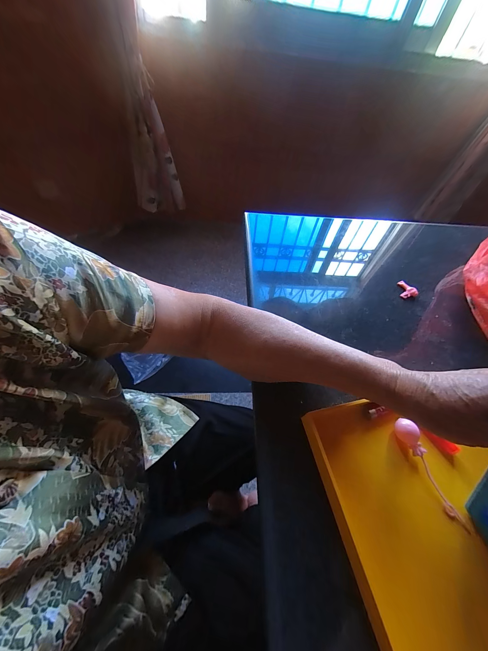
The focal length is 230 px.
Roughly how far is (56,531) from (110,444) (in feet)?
0.290

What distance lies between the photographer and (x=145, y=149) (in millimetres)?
1311

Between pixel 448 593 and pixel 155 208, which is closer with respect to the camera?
pixel 448 593

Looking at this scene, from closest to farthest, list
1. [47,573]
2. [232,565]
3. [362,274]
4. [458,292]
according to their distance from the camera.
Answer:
[47,573], [232,565], [458,292], [362,274]

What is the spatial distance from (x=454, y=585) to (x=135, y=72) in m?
1.947

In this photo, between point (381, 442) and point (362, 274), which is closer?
point (381, 442)

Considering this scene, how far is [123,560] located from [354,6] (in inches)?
80.09

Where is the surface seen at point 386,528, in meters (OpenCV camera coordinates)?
(0.133, 0.189, 0.220)

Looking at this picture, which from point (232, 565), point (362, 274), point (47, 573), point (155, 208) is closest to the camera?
point (47, 573)

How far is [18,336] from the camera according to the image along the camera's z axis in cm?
15.2

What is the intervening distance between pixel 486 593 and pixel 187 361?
1.026 m

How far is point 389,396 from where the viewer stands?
20.0 centimetres

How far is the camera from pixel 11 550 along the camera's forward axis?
141 mm

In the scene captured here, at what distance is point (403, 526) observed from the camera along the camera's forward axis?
0.723 feet

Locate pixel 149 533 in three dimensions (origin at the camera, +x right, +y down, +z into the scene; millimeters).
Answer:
(-132, 291, 330)

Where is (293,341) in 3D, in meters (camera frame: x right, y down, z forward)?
(0.052, 0.016, 0.243)

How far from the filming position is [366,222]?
5.776 feet

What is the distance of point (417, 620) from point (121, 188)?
2.082 metres

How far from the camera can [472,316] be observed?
14.89 inches

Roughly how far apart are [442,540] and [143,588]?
0.362 metres

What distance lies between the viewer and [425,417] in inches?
7.34

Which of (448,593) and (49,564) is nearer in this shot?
(49,564)

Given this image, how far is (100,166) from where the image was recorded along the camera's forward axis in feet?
5.210
